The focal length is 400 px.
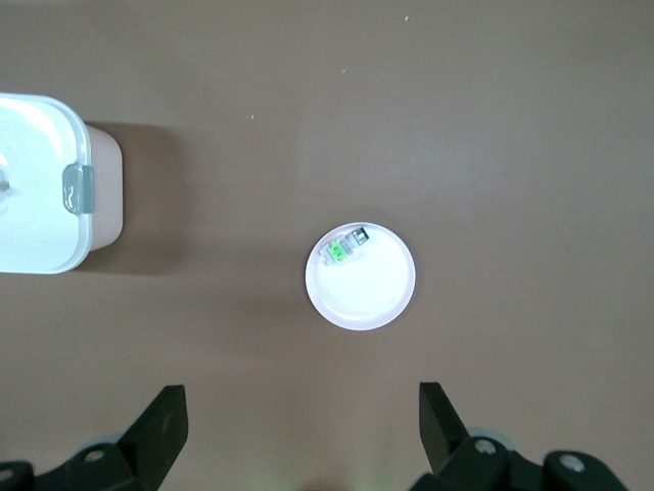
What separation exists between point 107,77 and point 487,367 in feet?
2.690

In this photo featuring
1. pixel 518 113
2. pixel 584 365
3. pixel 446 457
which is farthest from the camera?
pixel 584 365

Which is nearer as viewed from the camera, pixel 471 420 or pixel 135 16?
pixel 135 16

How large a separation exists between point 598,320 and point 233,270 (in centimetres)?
63.9

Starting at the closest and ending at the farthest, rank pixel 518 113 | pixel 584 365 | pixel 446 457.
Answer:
pixel 446 457 < pixel 518 113 < pixel 584 365

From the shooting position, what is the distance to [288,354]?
0.706 metres

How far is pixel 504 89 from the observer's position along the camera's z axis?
0.635 m

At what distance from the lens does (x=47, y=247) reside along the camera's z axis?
0.537 m

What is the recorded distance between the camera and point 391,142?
652mm

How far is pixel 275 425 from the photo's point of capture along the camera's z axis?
2.380 feet

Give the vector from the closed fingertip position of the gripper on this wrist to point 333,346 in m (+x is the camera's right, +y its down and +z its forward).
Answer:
(0.018, 0.116, 0.538)

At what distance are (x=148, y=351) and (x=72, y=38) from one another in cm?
54.7

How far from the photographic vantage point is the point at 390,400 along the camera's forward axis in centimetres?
71.1

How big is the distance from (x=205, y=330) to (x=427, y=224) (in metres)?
0.431

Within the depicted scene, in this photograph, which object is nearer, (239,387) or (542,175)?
(542,175)

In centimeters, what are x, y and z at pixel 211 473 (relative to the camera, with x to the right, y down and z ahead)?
(-22.4, 42.8, 74.3)

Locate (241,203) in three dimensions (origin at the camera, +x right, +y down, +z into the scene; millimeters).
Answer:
(-149, -75, 674)

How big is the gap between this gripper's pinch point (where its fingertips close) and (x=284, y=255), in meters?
0.525

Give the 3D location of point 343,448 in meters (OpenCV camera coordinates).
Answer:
(0.027, 0.372, 0.727)

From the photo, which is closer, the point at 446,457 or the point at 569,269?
the point at 446,457

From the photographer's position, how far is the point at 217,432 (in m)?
0.731

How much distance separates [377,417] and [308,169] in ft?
1.511

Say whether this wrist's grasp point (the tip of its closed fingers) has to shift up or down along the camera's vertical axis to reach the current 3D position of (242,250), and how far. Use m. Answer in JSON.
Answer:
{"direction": "up", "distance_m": 0.055}

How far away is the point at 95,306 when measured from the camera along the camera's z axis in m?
0.707

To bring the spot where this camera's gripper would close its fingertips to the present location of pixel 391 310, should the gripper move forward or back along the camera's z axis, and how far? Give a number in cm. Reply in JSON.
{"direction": "forward", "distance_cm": 51.2}

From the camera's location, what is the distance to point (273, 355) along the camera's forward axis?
708mm

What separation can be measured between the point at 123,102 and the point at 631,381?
3.281 feet
